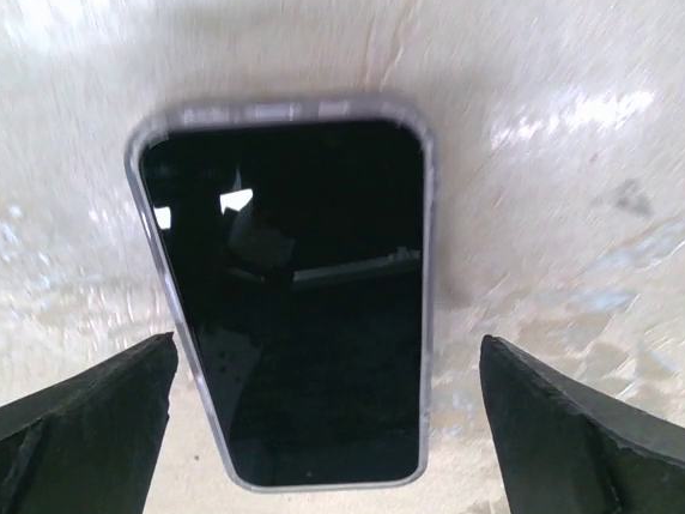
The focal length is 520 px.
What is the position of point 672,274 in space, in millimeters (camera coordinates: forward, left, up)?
(153, -101, -5)

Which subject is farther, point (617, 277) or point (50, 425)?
point (617, 277)

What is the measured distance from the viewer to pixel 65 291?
0.526 ft

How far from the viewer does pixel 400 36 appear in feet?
0.379

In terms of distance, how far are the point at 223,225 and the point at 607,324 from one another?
4.92 inches

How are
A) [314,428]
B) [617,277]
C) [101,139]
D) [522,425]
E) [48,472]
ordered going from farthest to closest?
[314,428] → [617,277] → [101,139] → [522,425] → [48,472]

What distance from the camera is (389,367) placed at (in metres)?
0.169

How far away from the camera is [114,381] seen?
0.108m

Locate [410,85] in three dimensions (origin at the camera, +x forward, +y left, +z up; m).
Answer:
(0.122, -0.016, 0.041)

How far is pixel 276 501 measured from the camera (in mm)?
230

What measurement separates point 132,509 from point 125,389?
1.15 inches

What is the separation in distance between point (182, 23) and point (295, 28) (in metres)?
0.025

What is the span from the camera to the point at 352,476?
20.1cm

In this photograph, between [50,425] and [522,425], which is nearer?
[50,425]

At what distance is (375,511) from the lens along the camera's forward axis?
0.233 m

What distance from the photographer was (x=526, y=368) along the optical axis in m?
0.112

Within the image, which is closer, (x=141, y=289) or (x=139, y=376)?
(x=139, y=376)

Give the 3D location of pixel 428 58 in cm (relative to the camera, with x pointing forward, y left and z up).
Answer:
(11.8, -2.0, 4.6)

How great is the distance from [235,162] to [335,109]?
2.9 cm

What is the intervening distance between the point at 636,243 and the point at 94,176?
0.500 ft

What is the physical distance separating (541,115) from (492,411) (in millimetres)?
76

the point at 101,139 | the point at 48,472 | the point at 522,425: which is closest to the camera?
the point at 48,472

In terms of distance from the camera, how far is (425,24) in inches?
4.49
